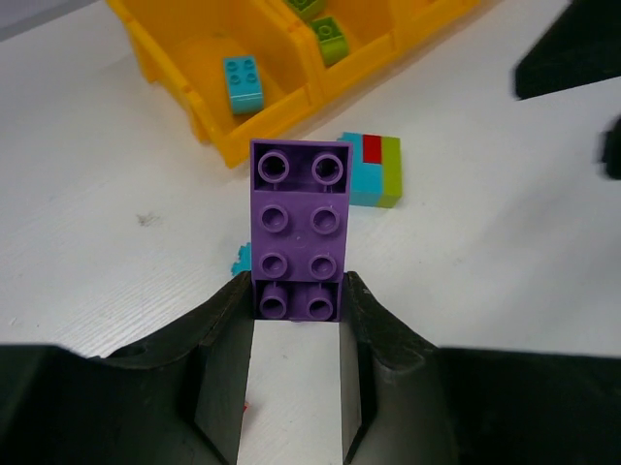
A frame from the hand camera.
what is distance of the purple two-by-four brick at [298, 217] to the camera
approximately 116 mm

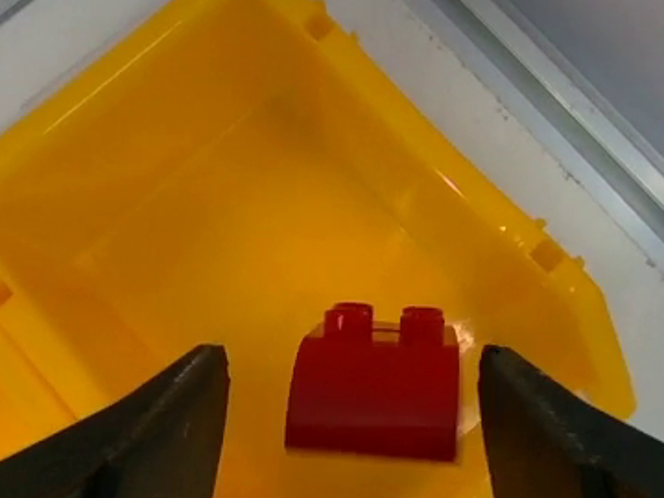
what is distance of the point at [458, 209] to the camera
approximately 198 mm

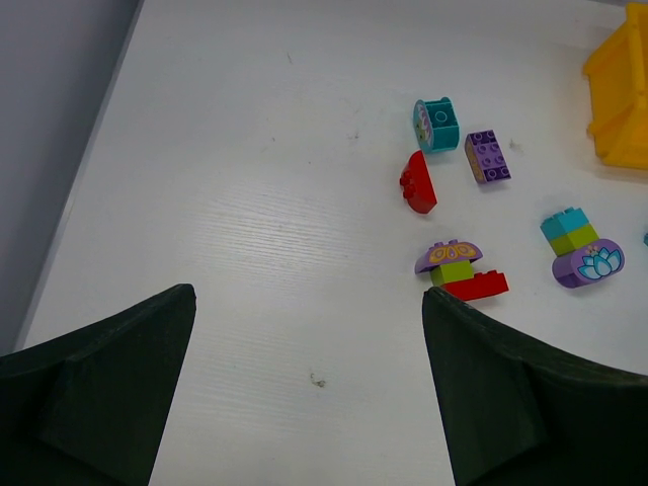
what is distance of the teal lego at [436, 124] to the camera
approximately 428 mm

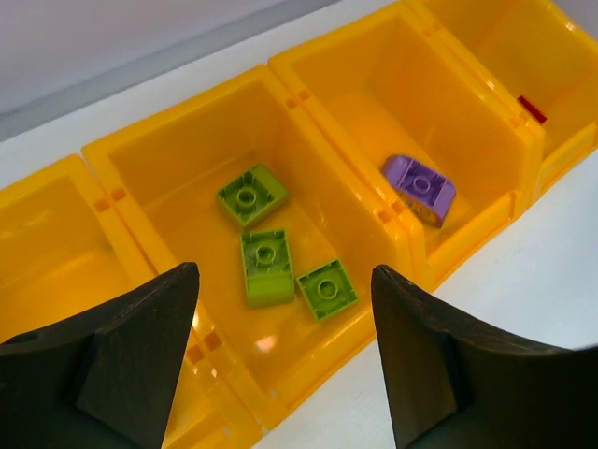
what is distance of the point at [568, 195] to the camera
approximately 324 mm

